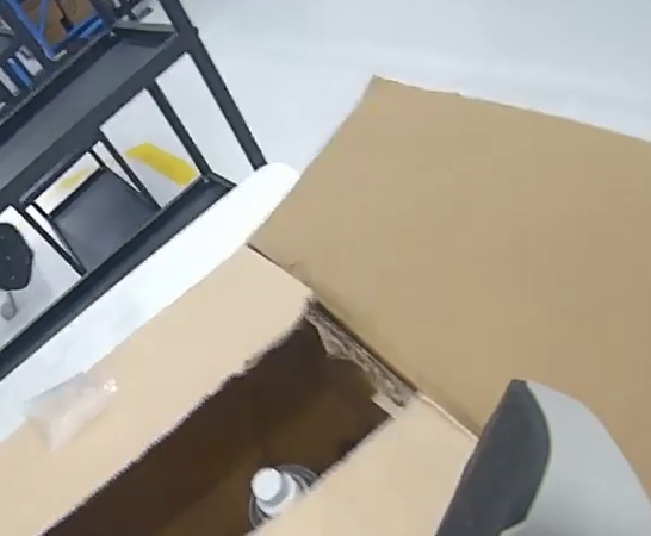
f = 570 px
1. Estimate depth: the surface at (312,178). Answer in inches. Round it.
roughly 14 inches
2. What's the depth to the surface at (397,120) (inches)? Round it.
roughly 13 inches
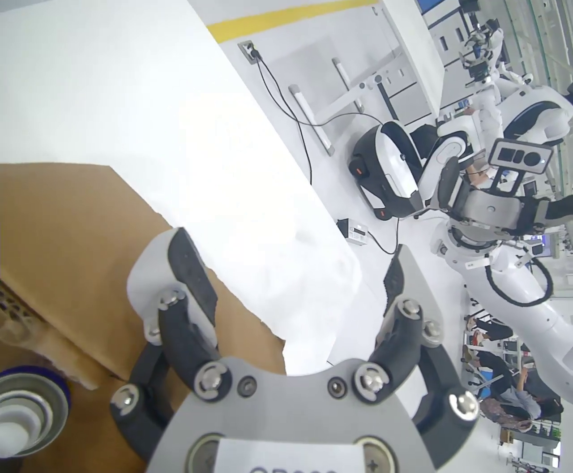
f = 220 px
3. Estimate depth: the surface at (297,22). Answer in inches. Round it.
roughly 56 inches
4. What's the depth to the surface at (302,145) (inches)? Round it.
roughly 51 inches
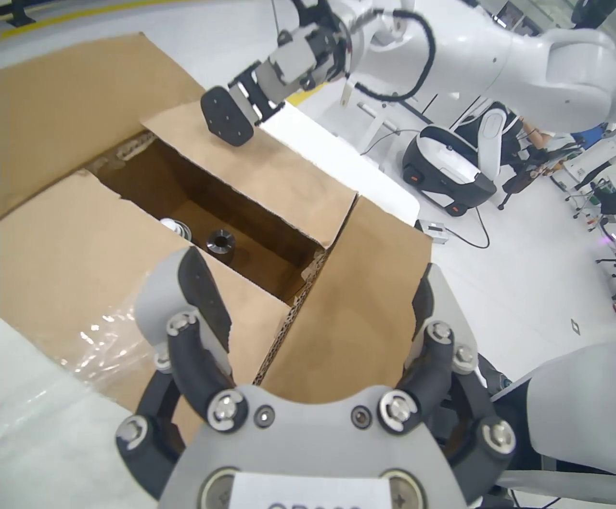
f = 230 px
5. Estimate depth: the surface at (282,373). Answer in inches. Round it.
roughly 7 inches
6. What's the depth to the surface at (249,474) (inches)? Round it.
roughly 2 inches
